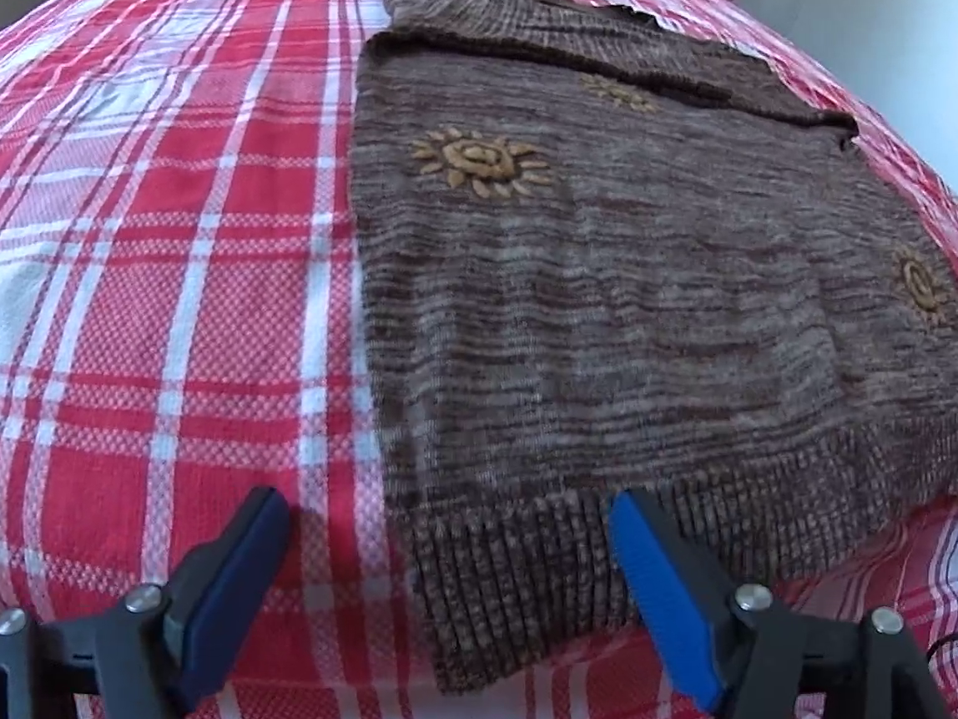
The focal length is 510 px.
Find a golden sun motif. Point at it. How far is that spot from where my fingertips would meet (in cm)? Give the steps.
Where the fingertips would meet: pixel (447, 492), depth ≈ 13.1 cm
Golden sun motif: pixel (498, 167), depth ≈ 19.2 cm
Forward = object depth − fingertip depth = 19.2 − 13.1 = 6.1 cm
Right of the fingertips ≈ 2.0 cm
Down from the fingertips ≈ -11.1 cm
Total distance = √(forward² + right² + down²) = √(6.1² + 2.0² + (-11.1)²) = 12.8 cm
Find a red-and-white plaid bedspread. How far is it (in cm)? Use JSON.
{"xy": [77, 291], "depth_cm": 13.6}
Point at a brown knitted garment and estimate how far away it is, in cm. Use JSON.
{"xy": [632, 265], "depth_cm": 17.2}
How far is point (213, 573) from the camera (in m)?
0.08
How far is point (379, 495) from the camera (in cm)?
11.6
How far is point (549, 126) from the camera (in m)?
0.23
